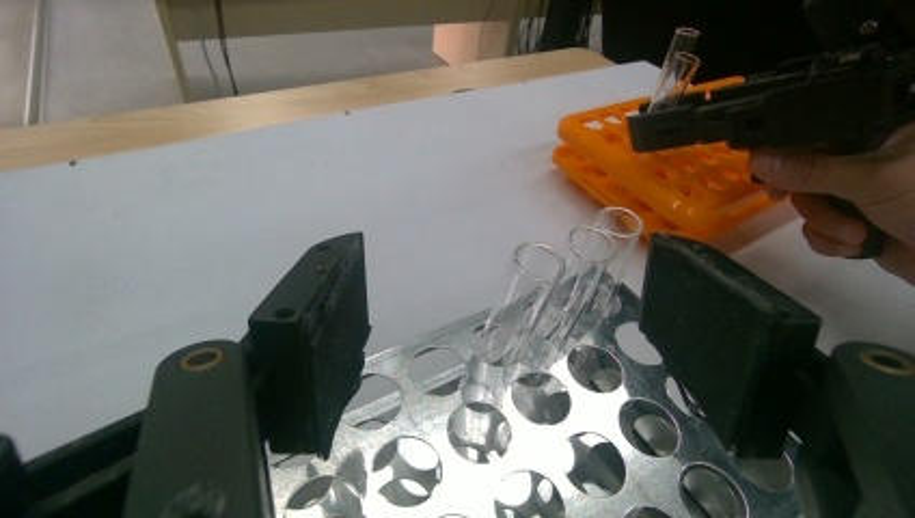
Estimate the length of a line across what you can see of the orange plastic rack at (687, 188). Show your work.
Physical span ~ 14.3 cm
Opposite edges: (562, 121), (745, 219)
Span in the image = sqrt((745 - 562)**2 + (219 - 121)**2) = 208 px
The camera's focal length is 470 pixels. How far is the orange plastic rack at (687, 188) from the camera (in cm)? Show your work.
Distance from the camera = focal length * physical span / span in the image = 470 * 14.3 / 208 = 32.3 cm
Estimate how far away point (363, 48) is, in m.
2.24
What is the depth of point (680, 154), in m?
0.32
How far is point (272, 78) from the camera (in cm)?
189.7
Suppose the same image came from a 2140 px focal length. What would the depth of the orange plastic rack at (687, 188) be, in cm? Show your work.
Distance from the camera = focal length * physical span / span in the image = 2140 * 14.3 / 208 = 147.1 cm
